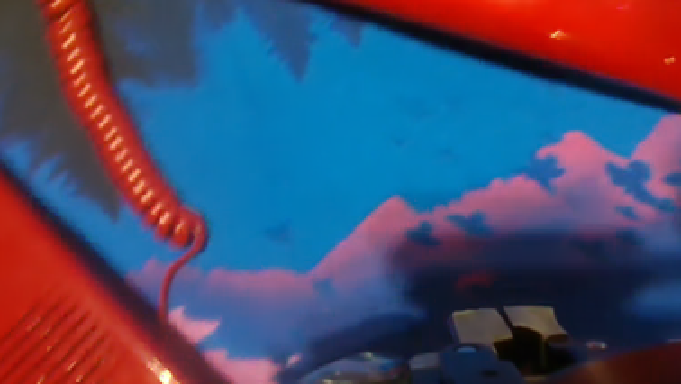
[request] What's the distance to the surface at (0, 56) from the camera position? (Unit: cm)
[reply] About 31.2 cm
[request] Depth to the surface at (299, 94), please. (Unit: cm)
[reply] About 31.6 cm
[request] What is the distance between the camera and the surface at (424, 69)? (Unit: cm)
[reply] About 31.7 cm
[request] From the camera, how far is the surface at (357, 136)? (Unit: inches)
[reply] About 12.5 in
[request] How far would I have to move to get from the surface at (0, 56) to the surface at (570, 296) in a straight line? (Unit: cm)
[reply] About 23.9 cm
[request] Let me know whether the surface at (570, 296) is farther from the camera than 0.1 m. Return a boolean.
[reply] True
